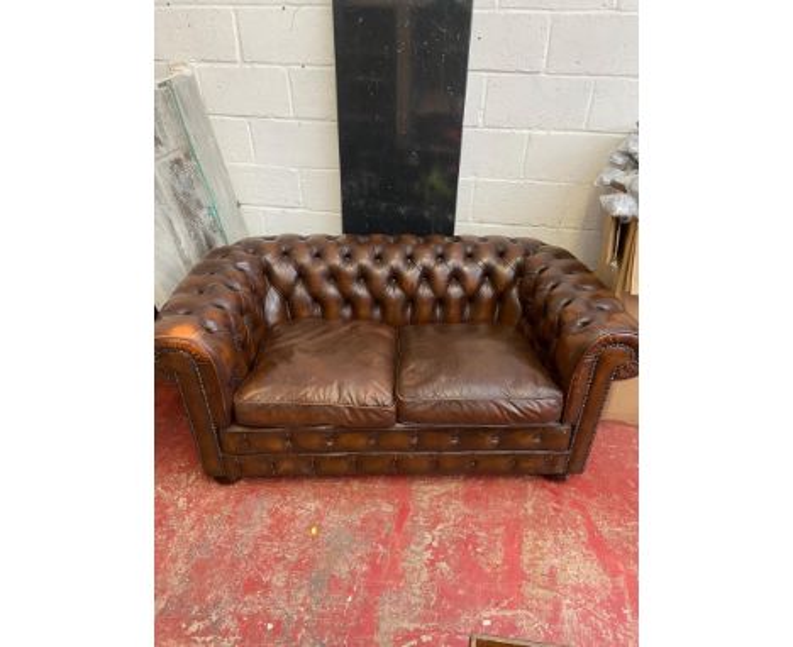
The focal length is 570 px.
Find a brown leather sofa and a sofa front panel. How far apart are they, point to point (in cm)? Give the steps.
Brown leather sofa: at (392, 354), depth ≈ 208.4 cm
Sofa front panel: at (393, 439), depth ≈ 193.1 cm
Gap in the image plane ≈ 27.7 cm
Depth gap = 208.4 − 193.1 = 15.3 cm
Distance = √(gap in the image plane² + depth gap²) = √(27.7² + 15.3²) = 31.6 cm
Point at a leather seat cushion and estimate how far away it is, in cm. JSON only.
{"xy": [471, 376], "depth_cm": 190.5}
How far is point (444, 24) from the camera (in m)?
2.042
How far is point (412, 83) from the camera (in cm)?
214.5
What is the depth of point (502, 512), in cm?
197.3
